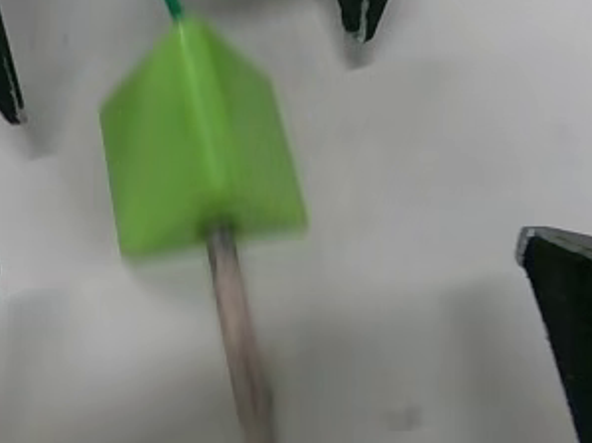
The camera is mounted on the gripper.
**Question:** Let me know whether the spot at pixel x=151, y=130 is farther from the camera than 20 cm.
**Answer:** no

**Question:** Tell me how far it is between the spot at pixel x=422, y=211 and the spot at pixel x=151, y=130. Round it.
**Answer:** 5 cm

**Question:** How far apart, point to point, are the spot at pixel x=386, y=414 and the spot at pixel x=237, y=295? Round it.
**Answer:** 3 cm

**Question:** How much distance separates the camera from the spot at pixel x=205, y=350? Round it.
**Answer:** 13 cm

**Question:** What distance is the spot at pixel x=237, y=295 from the camera at? Round it.
**Answer:** 12 cm

**Question:** Depth reading at the spot at pixel x=100, y=269? Round it.
**Answer:** 13 cm

